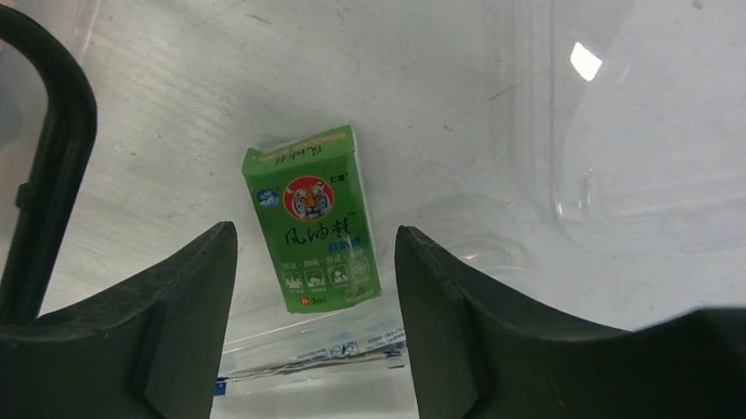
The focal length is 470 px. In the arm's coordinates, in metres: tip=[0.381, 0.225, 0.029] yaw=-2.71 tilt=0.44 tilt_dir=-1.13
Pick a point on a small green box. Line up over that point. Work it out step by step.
Small green box: at (302, 177)
Going straight down, the gripper lands at: (313, 234)
Error right in the picture ≈ -0.002 m
Error up in the picture ≈ 0.021 m
Picture right, in the arm's axes = (cos(yaw), sin(yaw)) = (cos(-2.71), sin(-2.71)) = (-0.908, -0.418)
Picture up, in the arm's axes = (-sin(yaw), cos(yaw)) = (0.418, -0.908)
Move = error right * picture right + error up * picture up = -0.002 * (-0.908, -0.418) + 0.021 * (0.418, -0.908) = (0.011, -0.018) m
Goal = tip + move = (0.381, 0.225) + (0.011, -0.018) = (0.392, 0.207) m
Length of the move = sqrt(0.011^2 + (-0.018)^2) = 0.021 m
Lined up before moving (within 0.02 m)? 0.021 >= 0.02, so no
